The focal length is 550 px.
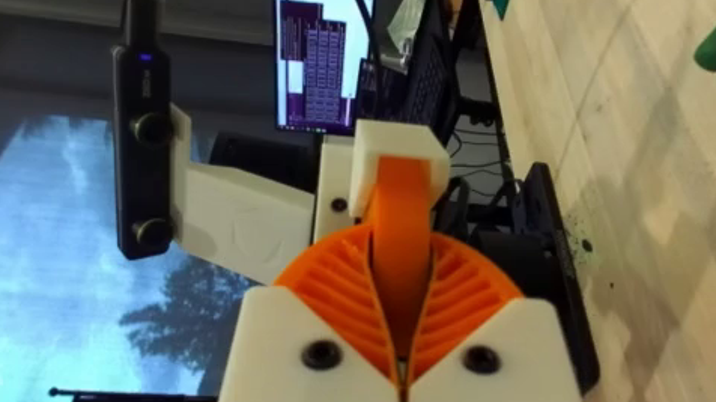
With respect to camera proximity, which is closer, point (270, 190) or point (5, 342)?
point (270, 190)

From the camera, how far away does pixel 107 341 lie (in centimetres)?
220.6

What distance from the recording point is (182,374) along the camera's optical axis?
2172 millimetres

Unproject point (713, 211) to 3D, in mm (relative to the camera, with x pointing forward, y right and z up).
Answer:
(260, 175, -5)

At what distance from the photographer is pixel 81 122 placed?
8.823 feet

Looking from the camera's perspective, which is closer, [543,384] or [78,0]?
[543,384]

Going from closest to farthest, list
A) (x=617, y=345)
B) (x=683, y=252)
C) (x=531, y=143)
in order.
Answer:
(x=683, y=252)
(x=617, y=345)
(x=531, y=143)

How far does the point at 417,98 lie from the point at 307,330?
0.984 m

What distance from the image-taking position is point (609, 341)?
1.133 ft

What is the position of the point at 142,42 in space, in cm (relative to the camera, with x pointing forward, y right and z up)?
(30.2, -11.5, 8.5)

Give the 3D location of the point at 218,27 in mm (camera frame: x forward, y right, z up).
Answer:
(3002, -742, 928)

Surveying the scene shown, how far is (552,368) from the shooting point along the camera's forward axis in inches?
4.54

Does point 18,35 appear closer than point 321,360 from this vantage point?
No

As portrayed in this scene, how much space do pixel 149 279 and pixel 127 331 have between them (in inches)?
9.03

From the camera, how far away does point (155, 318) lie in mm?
2269

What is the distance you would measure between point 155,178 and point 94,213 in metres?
2.380

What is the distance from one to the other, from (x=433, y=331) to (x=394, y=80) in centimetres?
159.3

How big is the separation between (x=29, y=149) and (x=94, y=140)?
10.66 inches

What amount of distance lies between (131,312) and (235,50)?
1481 millimetres

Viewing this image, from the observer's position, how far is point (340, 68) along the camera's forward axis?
177.5cm

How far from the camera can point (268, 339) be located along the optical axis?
0.121m

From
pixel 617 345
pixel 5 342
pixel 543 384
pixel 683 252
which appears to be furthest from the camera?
pixel 5 342

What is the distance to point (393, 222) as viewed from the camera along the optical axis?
6.24 inches
